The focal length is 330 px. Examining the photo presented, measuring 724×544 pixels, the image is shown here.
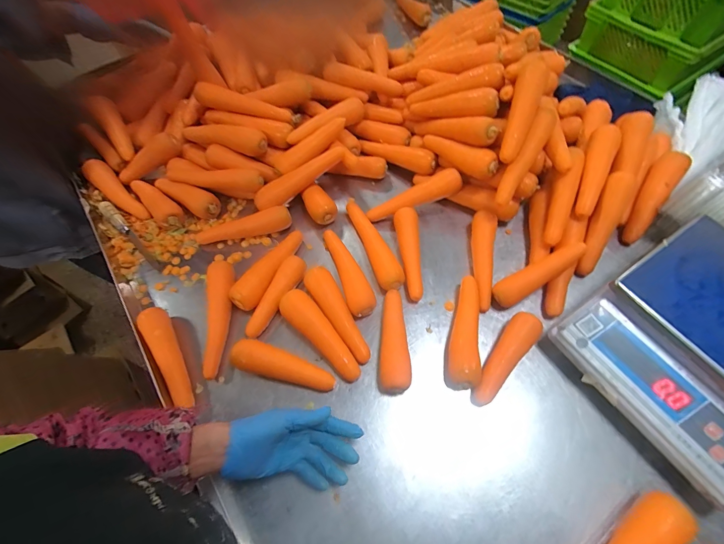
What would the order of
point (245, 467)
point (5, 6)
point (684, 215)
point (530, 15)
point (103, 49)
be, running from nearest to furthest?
1. point (245, 467)
2. point (5, 6)
3. point (684, 215)
4. point (103, 49)
5. point (530, 15)

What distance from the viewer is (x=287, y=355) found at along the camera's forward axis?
1.689 feet

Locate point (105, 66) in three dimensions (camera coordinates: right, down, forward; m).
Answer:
(-0.652, -0.522, 0.849)

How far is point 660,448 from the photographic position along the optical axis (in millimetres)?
431

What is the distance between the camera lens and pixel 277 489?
458mm

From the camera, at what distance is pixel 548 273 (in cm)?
54.5

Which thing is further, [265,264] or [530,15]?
[530,15]

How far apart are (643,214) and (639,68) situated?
96.7 cm

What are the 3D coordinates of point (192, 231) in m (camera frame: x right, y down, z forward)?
(-0.337, -0.080, 0.661)

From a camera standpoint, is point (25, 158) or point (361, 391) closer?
point (361, 391)

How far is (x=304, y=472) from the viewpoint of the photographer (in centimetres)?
42.7

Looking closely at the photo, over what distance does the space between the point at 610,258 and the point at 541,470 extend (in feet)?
1.300

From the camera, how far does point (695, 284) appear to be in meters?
0.459

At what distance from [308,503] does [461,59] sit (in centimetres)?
82.8

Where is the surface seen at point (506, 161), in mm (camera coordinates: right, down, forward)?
(247, -189, 569)

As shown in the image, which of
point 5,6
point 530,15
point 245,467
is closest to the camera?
point 245,467

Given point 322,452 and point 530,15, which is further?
point 530,15

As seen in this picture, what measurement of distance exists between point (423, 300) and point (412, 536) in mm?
331

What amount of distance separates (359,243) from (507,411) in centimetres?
37.2

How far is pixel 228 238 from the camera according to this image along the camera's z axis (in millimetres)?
645

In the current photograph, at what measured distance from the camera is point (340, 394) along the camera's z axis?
514mm

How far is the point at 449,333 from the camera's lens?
541mm

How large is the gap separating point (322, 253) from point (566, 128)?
1.745 feet
